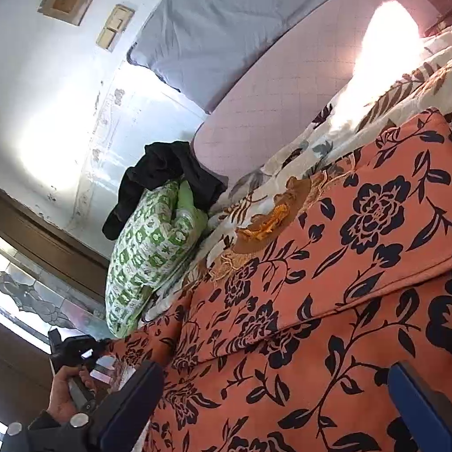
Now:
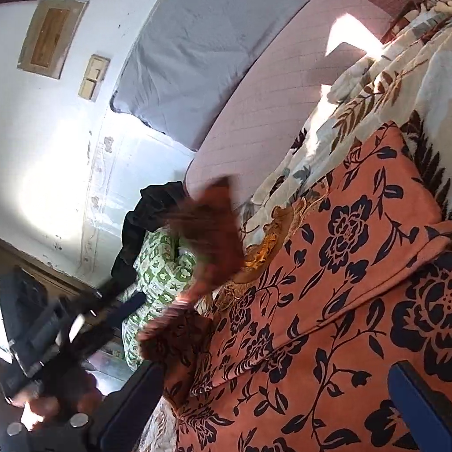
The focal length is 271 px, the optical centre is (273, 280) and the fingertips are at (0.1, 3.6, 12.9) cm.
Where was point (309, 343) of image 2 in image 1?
[322, 328]
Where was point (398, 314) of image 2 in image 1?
[436, 309]
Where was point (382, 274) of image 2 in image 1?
[421, 263]
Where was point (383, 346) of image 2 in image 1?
[415, 343]
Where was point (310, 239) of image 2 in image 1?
[330, 215]
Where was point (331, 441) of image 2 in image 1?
[343, 445]
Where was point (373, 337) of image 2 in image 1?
[404, 331]
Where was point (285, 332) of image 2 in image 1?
[295, 312]
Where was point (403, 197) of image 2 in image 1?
[450, 183]
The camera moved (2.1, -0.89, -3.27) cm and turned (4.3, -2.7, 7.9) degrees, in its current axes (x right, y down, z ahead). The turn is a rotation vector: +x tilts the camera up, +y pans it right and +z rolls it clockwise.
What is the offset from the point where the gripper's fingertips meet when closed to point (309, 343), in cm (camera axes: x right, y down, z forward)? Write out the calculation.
Match in image 1: (322, 328)
Lens distortion: small
Corrected for the turn = (322, 328) rotated by (-4.3, 2.7, -7.9) degrees = (344, 342)
Parallax in x = 344 - 309 = 35 px
Pixels from centre = 344 - 273 = 71 px
Depth = (focal length × move right - pixels from centre × move ahead) / parallax = (271 × 2.1 - 71 × (-3.27)) / 35 = (569.1 - (-232.17)) / 35 = 801.27 / 35 = 22.9 cm
Right of the camera ≈ 3.1 cm
Down from the camera ≈ 5.5 cm
From the fingertips = (right, down, depth) - fingertips = (3.1, 5.5, 22.9) - (0.1, 3.6, 12.9) = (3.0, 1.9, 10.0) cm
Would the fingertips close on that exact spot? no
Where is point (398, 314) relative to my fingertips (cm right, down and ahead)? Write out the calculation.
Match in image 1: (436, 309)
Lens distortion: too large to triangulate
Depth by eye ≈ 16.3 cm
Right of the camera ≈ 8.2 cm
Down from the camera ≈ 2.2 cm
From the fingertips = (right, down, depth) - fingertips = (8.2, 2.2, 16.3) - (0.1, 3.6, 12.9) = (8.1, -1.4, 3.4) cm
Would the fingertips close on that exact spot? no
